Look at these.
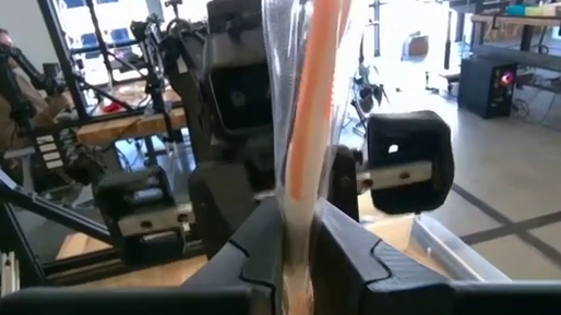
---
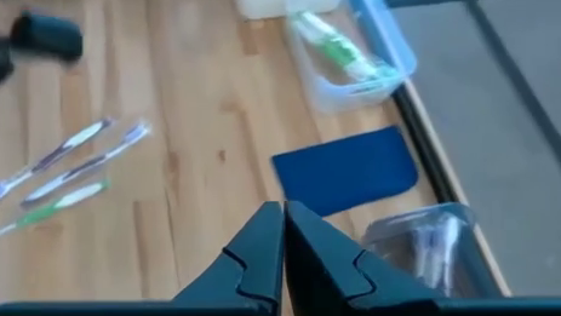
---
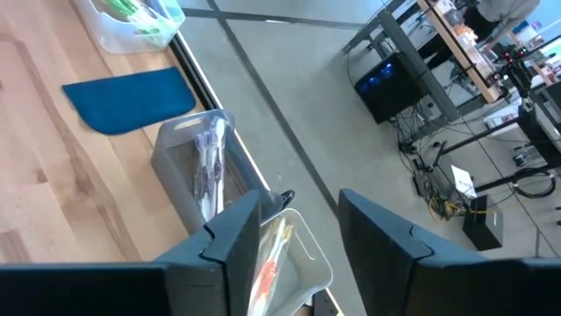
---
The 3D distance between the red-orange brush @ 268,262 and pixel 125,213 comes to 0.22 meters.
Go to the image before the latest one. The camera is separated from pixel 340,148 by 0.57 meters.
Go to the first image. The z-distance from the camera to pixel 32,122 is 1.61 meters.
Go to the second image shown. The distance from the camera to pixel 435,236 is 0.48 meters.
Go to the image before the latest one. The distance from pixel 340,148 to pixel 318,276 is 0.50 meters.
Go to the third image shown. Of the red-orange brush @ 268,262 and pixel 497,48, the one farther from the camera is pixel 497,48.
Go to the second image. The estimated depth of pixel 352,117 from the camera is 0.60 meters.
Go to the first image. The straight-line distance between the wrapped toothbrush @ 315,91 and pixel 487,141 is 3.25 meters.
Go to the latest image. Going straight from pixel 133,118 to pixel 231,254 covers 0.47 meters.
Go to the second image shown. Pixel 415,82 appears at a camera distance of 1.71 meters.
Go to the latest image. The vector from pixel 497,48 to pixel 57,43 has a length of 3.20 meters.
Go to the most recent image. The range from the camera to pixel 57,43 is 0.45 meters.
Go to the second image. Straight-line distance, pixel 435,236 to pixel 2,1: 0.74 meters.
